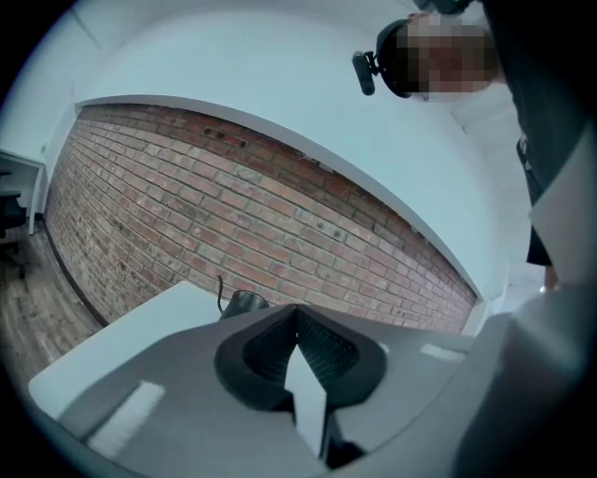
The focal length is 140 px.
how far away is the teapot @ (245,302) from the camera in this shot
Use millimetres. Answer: Roughly 376 millimetres.
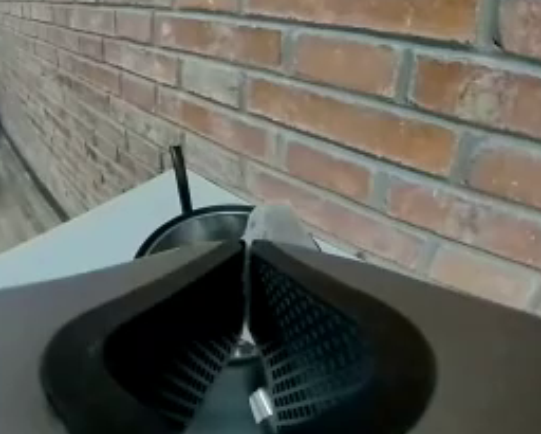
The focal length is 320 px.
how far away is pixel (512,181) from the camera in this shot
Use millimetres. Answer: Roughly 236 millimetres.
